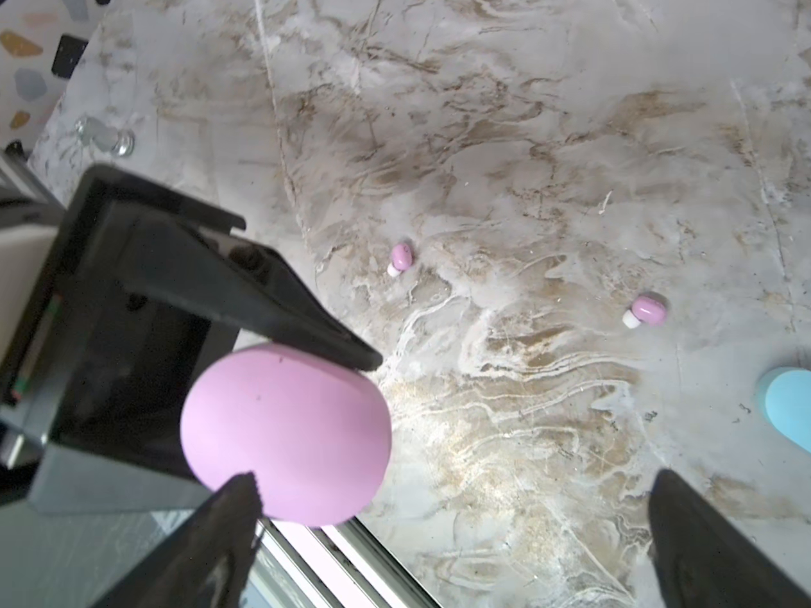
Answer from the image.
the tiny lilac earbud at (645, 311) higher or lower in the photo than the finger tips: higher
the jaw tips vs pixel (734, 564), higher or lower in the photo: higher
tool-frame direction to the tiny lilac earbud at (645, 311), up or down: down
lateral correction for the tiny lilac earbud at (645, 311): right by 13.4cm
